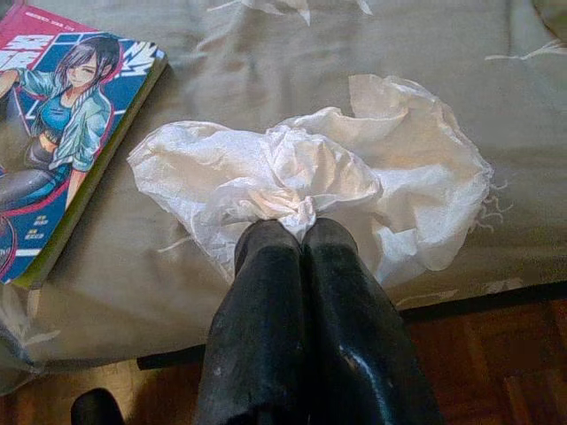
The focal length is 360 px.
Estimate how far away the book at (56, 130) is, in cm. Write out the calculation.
Actual size ≈ 21.7 cm
Endpoints: (9, 283), (88, 27)
Size in the image = √((88 − 9)² + (283 − 27)²) = 268 px
Depth = focal length × actual size / size in the image = 360 × 21.7 / 268 = 29.1 cm
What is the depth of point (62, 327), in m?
0.284
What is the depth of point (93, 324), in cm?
28.7
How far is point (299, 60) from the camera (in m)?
0.312
